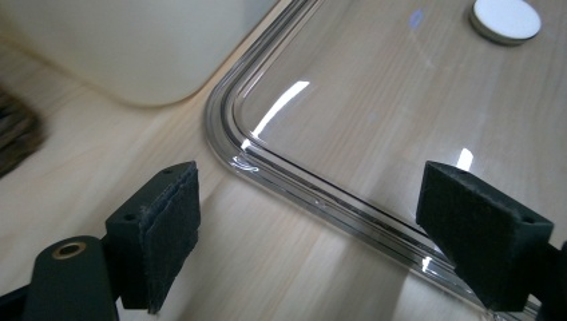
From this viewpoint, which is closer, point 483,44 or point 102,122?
point 102,122

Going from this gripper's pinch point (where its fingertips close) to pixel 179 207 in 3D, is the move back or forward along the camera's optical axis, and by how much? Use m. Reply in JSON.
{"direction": "back", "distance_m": 0.039}

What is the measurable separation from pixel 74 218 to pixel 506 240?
0.127 meters

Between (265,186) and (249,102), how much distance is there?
0.040 meters

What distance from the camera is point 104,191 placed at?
4.17 inches

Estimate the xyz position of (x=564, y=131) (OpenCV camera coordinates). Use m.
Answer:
(0.128, -0.013, 0.131)

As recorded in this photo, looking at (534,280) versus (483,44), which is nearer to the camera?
(534,280)

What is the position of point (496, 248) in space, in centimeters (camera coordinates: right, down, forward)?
(4.7, 1.9, 6.4)

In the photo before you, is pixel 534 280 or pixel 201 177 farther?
pixel 201 177

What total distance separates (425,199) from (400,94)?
65 mm

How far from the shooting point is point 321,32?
0.489 feet

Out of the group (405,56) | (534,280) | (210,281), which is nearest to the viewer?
(534,280)

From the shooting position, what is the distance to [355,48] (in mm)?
146

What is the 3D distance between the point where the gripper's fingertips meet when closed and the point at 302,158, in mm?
9

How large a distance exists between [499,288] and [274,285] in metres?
0.062

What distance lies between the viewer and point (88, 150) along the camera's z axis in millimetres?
112

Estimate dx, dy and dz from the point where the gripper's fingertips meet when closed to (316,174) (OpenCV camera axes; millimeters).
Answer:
(3, -2, 1)

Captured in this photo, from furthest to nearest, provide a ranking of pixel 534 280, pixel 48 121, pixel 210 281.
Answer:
pixel 48 121 > pixel 210 281 > pixel 534 280

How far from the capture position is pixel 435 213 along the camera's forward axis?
8.4cm

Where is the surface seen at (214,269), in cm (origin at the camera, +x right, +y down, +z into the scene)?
(-2.3, 3.6, 9.7)

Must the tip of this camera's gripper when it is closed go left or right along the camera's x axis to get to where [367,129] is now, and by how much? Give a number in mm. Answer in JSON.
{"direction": "right", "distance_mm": 27}

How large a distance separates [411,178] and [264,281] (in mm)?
70

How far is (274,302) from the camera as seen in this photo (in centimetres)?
9.4

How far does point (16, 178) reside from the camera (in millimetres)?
105

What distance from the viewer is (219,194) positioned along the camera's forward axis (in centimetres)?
10.9

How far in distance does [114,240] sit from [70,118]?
85mm

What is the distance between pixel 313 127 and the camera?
124mm
